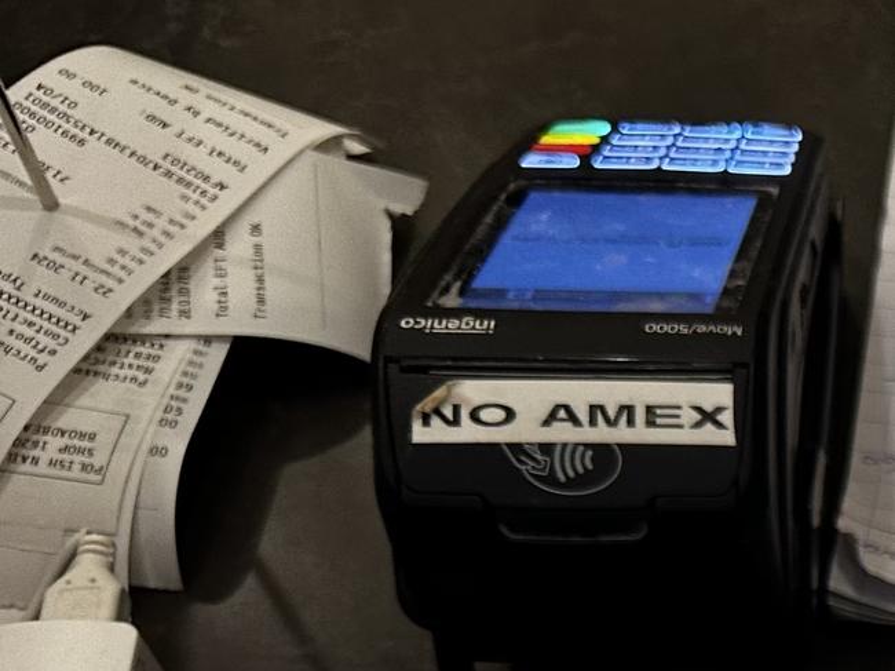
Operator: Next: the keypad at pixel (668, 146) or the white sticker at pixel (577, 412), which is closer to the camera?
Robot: the white sticker
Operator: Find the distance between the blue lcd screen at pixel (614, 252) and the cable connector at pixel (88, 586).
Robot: 14.0 centimetres
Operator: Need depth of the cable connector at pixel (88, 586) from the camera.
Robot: 50.2 centimetres
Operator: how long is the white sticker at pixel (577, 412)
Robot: 6.5 centimetres
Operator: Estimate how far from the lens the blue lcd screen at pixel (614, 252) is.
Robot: 49.3 centimetres
